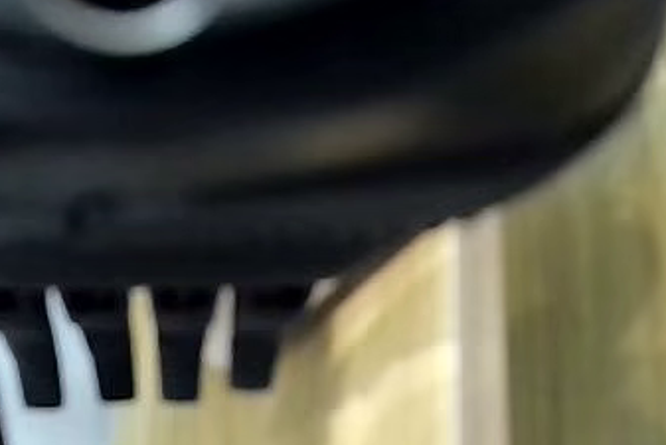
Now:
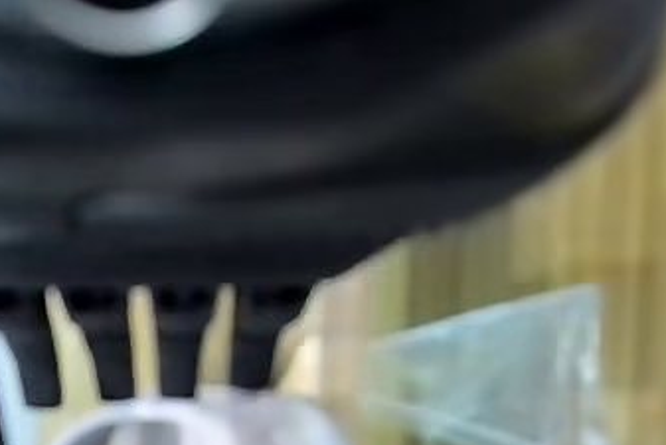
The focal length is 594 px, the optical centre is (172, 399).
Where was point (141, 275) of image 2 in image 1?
on the gripper
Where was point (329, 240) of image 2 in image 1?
on the gripper
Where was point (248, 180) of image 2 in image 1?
on the gripper
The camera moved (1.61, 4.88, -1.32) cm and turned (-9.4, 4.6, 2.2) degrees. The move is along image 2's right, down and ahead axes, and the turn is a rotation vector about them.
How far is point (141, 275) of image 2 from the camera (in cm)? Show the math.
Same point in image 1: it moves with the camera, so can't triangulate
Depth by eye ≈ 7.2 cm
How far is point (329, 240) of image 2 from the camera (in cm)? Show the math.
Same point in image 1: it moves with the camera, so can't triangulate
Depth by eye ≈ 6.5 cm
